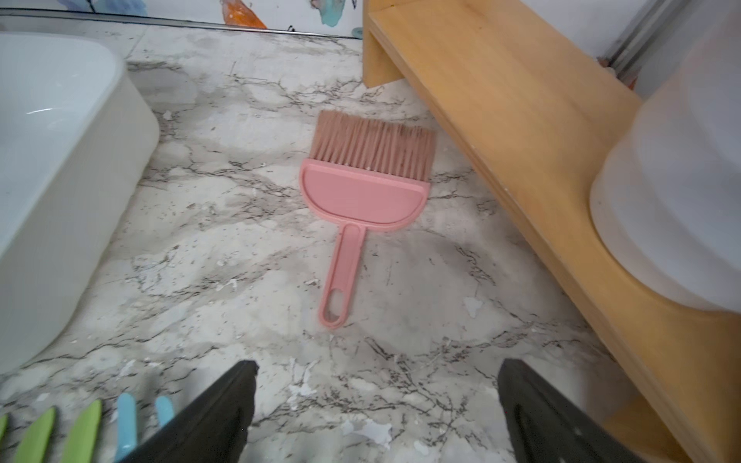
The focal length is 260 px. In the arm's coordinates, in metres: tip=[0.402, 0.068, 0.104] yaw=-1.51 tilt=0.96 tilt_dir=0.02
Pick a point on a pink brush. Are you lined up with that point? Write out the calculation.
Pink brush: pixel (364, 192)
Where the gripper would land if it went straight down: (364, 379)
Error right in the image ≈ -0.004 m
Error up in the image ≈ 0.138 m
Image right, in the arm's axes = (cos(yaw), sin(yaw)) = (cos(-1.51), sin(-1.51)) = (0.061, -0.998)
Image up, in the arm's axes = (-sin(yaw), cos(yaw)) = (0.998, 0.061)
Move = error right · image right + error up · image up = -0.004 · (0.061, -0.998) + 0.138 · (0.998, 0.061) = (0.137, 0.012) m
Target = tip + move = (0.402, 0.068) + (0.137, 0.012) = (0.539, 0.080) m
Length of the move = √(0.137² + 0.012²) = 0.138 m
Lined up (within 0.02 m)? 0.138 ≥ 0.02, so no
